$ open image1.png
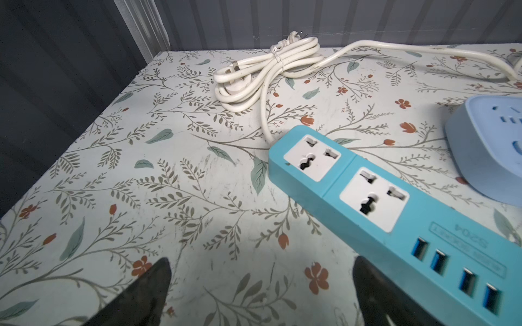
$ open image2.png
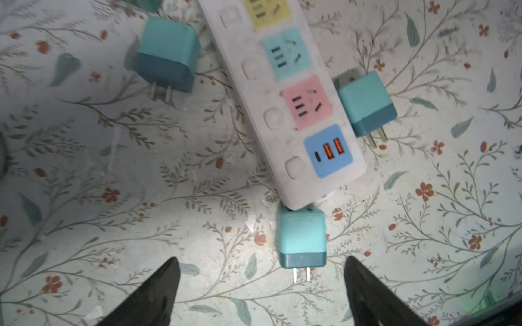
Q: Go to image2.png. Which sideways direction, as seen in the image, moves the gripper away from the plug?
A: Left
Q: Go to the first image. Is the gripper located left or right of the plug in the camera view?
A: Left
